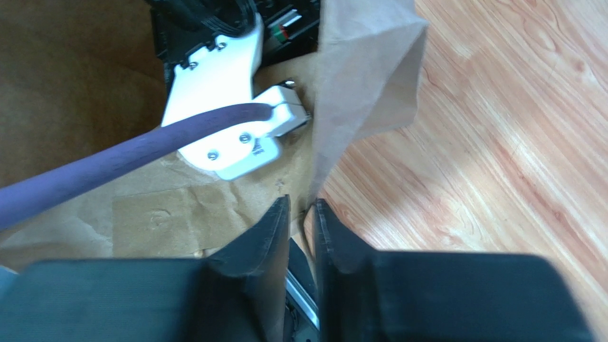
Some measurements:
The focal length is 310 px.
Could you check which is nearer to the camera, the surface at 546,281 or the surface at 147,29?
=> The surface at 546,281, it seems.
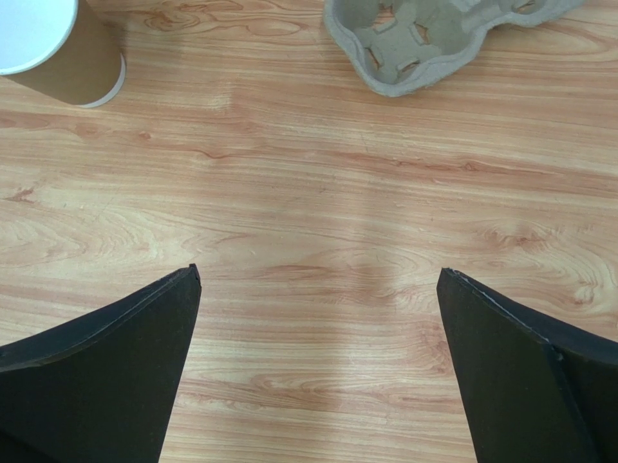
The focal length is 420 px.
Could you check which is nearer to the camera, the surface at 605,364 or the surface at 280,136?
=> The surface at 605,364, it seems.
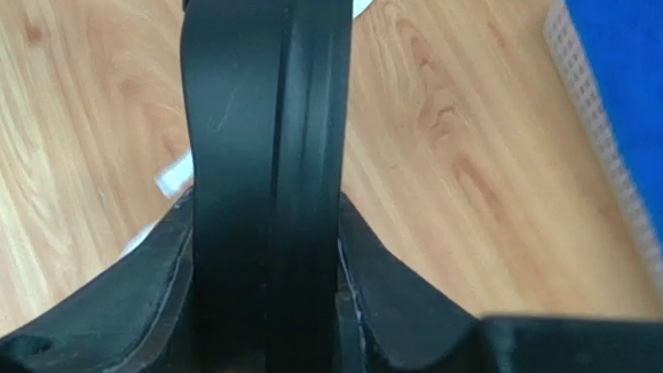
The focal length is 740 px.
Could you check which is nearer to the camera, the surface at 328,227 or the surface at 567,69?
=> The surface at 328,227, it seems.
